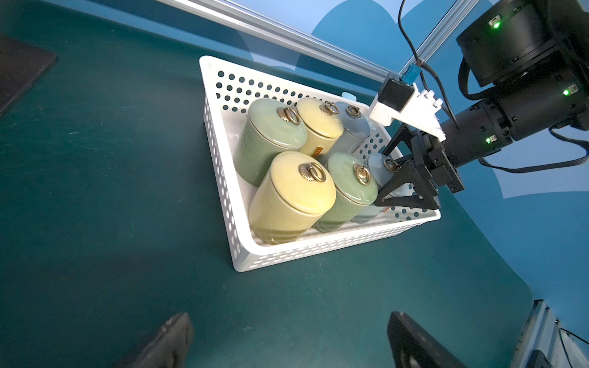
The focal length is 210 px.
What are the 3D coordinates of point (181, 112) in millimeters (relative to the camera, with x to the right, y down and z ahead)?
(-158, -119, 298)

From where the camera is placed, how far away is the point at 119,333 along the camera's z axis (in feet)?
0.528

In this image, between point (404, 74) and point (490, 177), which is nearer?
point (490, 177)

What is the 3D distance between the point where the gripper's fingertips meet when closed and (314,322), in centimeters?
16.4

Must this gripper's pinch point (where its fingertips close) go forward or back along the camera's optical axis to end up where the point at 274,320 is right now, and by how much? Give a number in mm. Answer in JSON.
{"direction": "forward", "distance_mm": 122}

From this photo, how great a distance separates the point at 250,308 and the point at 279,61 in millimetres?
514

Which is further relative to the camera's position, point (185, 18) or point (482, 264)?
point (482, 264)

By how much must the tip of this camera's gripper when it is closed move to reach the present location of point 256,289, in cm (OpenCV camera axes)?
(-3.7, 4.0, 12.9)

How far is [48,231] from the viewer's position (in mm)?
171

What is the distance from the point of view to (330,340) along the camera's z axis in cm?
23.3

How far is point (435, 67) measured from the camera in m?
0.650

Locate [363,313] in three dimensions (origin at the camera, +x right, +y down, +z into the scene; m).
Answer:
(0.096, 0.140, 0.270)

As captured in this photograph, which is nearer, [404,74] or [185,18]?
[185,18]

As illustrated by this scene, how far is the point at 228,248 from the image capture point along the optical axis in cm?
23.1

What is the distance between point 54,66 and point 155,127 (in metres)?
0.126

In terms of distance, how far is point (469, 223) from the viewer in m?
0.556

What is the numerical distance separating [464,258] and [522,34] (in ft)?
1.376

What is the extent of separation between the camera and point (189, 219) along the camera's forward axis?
8.97 inches

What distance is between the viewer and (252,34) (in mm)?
437

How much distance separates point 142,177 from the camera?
22.8 cm

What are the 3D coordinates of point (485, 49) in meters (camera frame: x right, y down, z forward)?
(0.181, -0.132, 0.193)

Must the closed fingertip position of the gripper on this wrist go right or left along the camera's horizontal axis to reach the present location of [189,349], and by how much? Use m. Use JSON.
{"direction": "left", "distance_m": 0.043}

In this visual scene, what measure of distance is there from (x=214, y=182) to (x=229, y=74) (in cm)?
14.9

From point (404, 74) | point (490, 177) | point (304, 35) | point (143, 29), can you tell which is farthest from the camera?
point (404, 74)

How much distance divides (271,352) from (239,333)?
1.41 inches

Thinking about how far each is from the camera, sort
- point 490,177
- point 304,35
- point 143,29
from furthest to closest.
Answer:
1. point 490,177
2. point 304,35
3. point 143,29

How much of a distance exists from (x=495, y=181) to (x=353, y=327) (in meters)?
0.595
